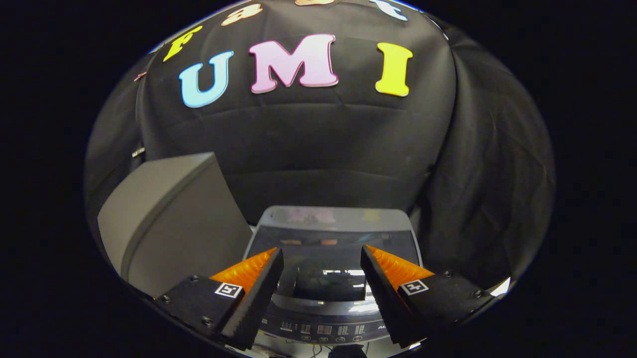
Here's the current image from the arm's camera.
straight-line distance the surface at (255,179) to the surface at (411,86) (mm)	895
the surface at (255,179) depth estimate (mm)	788
the surface at (312,144) range from camera (mm)	670
the surface at (449,164) depth (mm)	601
